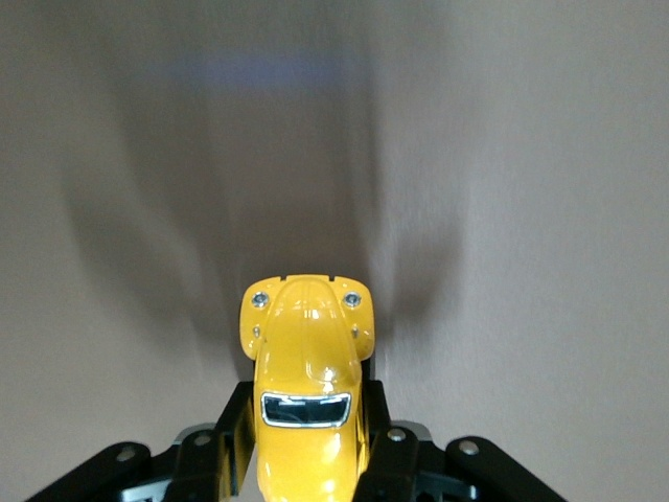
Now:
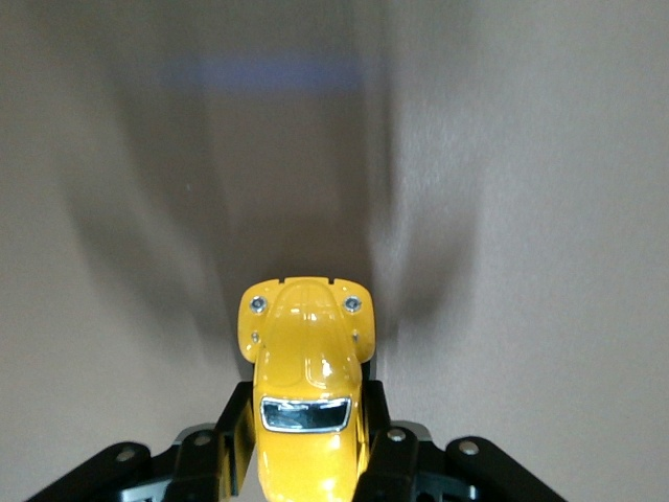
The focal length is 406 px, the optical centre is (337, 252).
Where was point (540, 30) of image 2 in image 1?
[505, 395]
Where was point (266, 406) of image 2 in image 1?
moved
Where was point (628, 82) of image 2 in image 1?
[566, 422]
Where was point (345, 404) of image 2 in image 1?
moved
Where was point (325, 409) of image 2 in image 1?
moved
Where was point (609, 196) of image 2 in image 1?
[560, 483]
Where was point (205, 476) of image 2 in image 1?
on the gripper
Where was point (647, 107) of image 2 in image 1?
[580, 435]
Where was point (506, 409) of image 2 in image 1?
out of view
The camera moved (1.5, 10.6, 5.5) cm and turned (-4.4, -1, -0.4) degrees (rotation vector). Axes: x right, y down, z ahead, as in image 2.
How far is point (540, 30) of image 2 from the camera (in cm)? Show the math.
In image 1: (505, 395)
Lens distortion: small
Corrected for the turn = (505, 395) rotated by (4.4, 1, 0.4) degrees = (508, 363)
Shift in y = 363 - 30 = 333 px
Pixels from centre = 363 - 252 = 111 px
Depth = (focal length * move down - pixels from centre * move ahead) / shift = (406 * 10.6 - 111 * 5.5) / 333 = (4303.6 - 610.5) / 333 = 3693.1 / 333 = 11.1 cm
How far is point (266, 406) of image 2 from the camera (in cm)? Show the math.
In image 1: it moved, so can't triangulate
Estimated depth ≈ 12.1 cm
